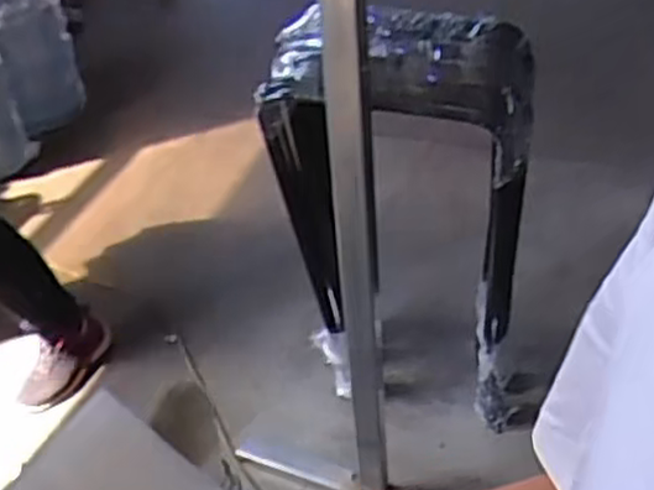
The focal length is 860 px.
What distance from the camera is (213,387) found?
5.734 feet

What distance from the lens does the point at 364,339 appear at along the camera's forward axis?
141.4 cm

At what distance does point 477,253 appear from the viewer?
1.99 m

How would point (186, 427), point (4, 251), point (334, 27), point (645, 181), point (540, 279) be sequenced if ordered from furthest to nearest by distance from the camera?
point (645, 181) → point (540, 279) → point (4, 251) → point (334, 27) → point (186, 427)

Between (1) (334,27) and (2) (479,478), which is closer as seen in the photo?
(1) (334,27)

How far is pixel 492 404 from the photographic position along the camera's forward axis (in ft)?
5.25

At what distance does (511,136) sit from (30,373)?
1256 millimetres

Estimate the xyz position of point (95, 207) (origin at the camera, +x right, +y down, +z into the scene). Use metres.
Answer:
(-0.591, -0.094, 2.269)

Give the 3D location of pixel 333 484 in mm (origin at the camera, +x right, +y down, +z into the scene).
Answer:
(12, 457, 1624)

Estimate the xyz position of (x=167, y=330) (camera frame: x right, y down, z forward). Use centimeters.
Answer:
(-36.7, 20.0, 201.1)

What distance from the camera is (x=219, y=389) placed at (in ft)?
5.71

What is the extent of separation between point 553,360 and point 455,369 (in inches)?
7.98

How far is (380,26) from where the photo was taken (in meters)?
1.17

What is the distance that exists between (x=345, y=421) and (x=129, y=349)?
1.818ft

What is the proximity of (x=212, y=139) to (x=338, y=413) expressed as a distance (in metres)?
1.05

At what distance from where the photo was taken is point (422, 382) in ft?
5.84

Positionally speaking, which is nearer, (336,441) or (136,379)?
(336,441)

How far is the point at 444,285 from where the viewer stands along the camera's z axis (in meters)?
1.95

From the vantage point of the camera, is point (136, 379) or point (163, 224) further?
point (163, 224)

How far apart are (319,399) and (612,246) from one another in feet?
3.14

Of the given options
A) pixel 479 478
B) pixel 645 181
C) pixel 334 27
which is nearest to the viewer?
pixel 334 27

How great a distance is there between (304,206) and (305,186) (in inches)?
2.23

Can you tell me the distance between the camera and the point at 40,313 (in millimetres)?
1870
